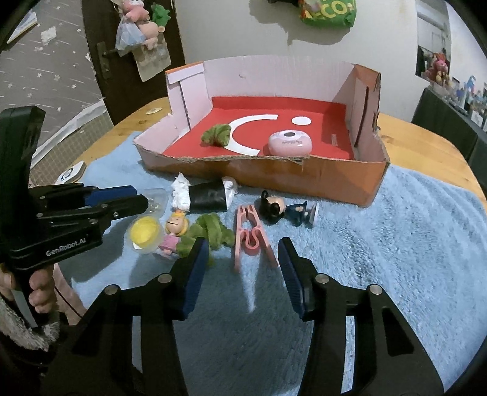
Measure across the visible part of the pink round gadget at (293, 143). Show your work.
True span ~ 5.1 cm
Opposite edges: (267, 143), (312, 143)
Apparent span = 312 - 267 = 45 px
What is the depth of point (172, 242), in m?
0.147
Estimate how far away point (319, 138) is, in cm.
23.9
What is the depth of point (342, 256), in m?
0.127
